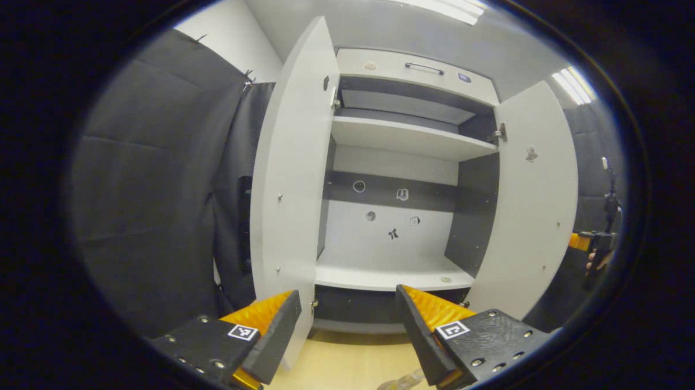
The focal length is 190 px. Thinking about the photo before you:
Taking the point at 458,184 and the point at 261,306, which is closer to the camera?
the point at 261,306

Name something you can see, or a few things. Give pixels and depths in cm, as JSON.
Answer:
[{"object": "white cabinet", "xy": [394, 275], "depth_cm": 50.3}, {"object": "handle", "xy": [423, 68], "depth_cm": 39.8}]

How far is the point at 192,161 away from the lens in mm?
677

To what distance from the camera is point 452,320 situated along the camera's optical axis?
7.3 cm

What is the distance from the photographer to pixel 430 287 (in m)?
0.424

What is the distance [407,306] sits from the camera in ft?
0.344

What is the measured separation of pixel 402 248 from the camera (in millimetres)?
694

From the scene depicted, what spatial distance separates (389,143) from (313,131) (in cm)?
36.6

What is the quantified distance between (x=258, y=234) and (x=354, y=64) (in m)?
0.547

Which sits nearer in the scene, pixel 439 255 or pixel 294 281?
pixel 294 281

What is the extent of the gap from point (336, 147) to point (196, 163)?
0.733 meters

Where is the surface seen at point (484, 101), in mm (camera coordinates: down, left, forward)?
(-333, -430, 388)

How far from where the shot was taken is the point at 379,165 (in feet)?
2.267

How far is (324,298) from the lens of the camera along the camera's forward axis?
0.592 metres

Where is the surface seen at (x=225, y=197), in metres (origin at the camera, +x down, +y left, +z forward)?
(0.011, 0.681, 0.877)

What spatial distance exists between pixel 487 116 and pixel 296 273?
2.403 ft

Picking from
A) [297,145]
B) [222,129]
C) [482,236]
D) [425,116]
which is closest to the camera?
[297,145]

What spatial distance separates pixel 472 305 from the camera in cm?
35.7
